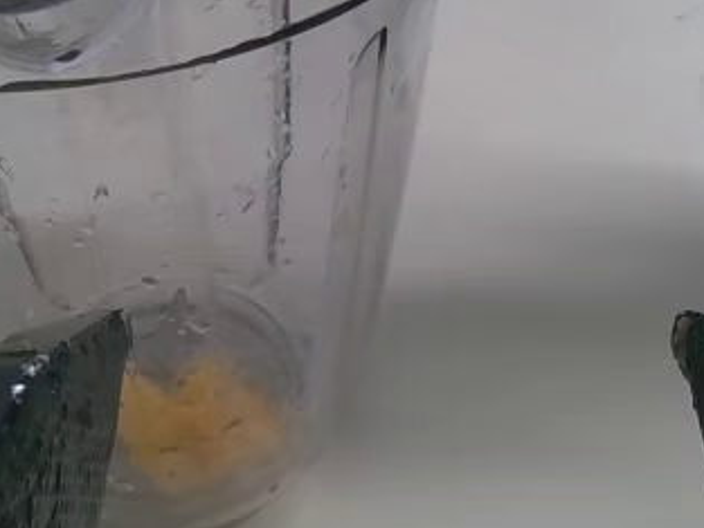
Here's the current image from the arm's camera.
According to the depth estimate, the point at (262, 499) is 23 cm from the camera.
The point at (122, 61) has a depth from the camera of 10 cm.
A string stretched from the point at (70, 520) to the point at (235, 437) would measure 12 cm.
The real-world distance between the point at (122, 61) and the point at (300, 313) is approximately 9 cm.
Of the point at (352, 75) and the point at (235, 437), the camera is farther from the point at (235, 437).
